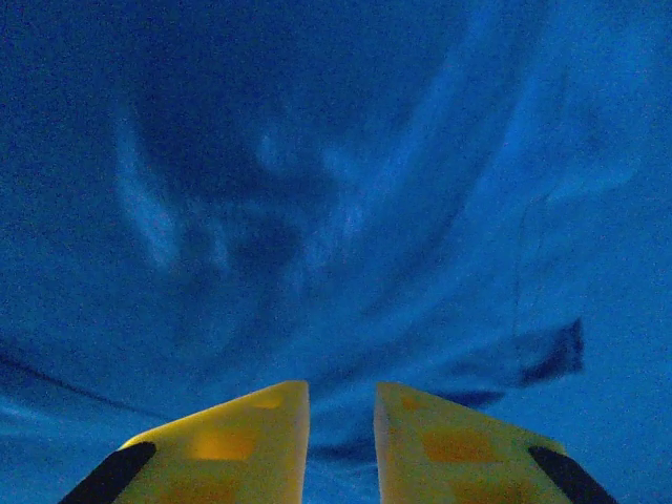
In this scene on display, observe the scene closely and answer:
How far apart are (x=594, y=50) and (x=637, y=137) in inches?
1.27

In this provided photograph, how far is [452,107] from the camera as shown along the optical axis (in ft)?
0.31

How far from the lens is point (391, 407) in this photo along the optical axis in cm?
7.5

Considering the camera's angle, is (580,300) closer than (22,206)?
No

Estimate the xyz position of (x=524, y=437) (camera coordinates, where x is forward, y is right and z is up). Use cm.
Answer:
(6.6, 3.1, -3.0)

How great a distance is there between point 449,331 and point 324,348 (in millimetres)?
42

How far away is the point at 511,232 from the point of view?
119 millimetres

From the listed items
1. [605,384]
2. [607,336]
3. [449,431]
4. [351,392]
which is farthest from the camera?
[605,384]

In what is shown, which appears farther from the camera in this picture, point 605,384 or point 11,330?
point 605,384

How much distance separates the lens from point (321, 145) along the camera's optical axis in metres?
0.09

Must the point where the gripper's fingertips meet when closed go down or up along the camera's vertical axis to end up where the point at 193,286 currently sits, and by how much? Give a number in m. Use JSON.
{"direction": "up", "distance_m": 0.025}

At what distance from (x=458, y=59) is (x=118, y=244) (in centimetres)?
8.8

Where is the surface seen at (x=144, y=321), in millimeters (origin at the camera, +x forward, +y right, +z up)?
(108, -51, -19)

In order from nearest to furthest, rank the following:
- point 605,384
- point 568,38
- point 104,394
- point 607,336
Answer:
point 568,38 < point 104,394 < point 607,336 < point 605,384

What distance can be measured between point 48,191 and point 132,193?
1.7 centimetres

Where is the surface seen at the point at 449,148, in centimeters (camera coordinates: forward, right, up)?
(10.0, 2.8, 2.5)

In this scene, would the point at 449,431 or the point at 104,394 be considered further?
the point at 104,394

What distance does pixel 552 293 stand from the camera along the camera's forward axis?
138 millimetres

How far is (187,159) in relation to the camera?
0.09 m

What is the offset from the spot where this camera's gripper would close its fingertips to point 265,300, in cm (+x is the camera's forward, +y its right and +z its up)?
(2.0, -2.1, 2.1)

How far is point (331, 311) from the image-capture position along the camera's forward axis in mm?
119

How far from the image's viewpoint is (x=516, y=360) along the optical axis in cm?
15.3

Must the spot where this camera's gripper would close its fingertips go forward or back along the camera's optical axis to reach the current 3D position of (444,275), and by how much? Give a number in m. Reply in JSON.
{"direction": "forward", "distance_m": 0.028}

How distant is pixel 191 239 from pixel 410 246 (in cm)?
5.7

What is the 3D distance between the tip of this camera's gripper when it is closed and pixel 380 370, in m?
0.05

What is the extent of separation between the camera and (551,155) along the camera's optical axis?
0.11 metres
